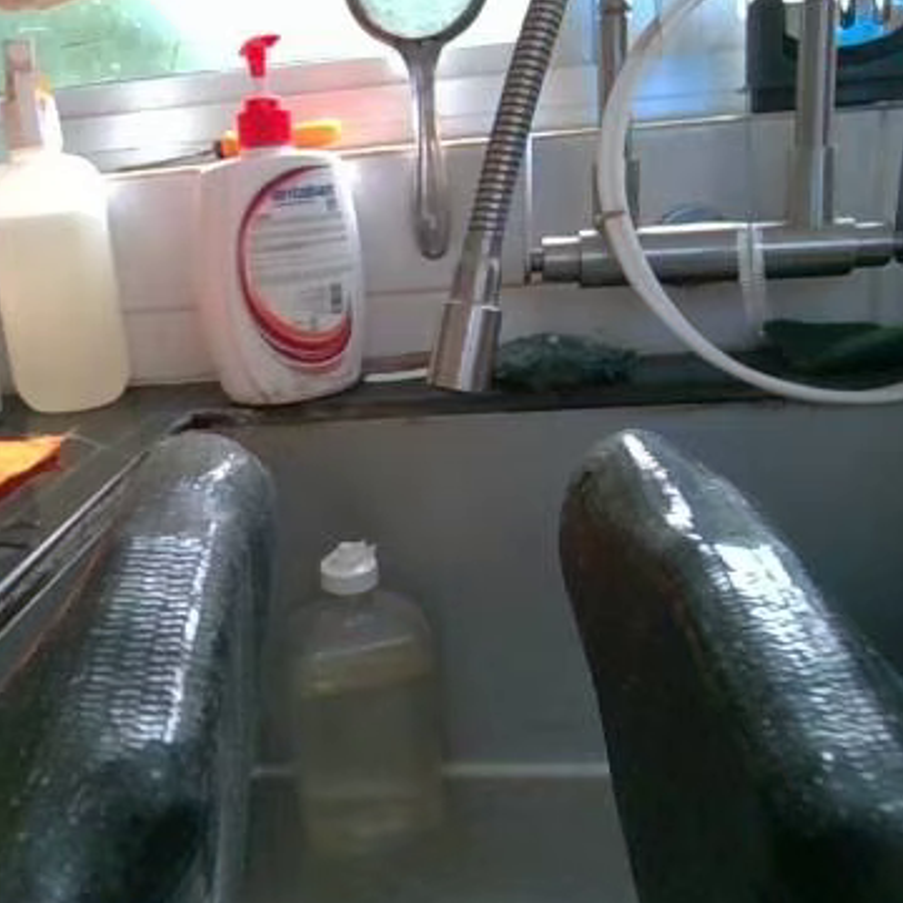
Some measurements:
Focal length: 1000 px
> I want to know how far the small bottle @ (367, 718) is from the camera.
~51.0 cm
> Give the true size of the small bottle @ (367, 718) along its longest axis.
~16.4 cm
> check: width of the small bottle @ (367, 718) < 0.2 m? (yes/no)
Yes
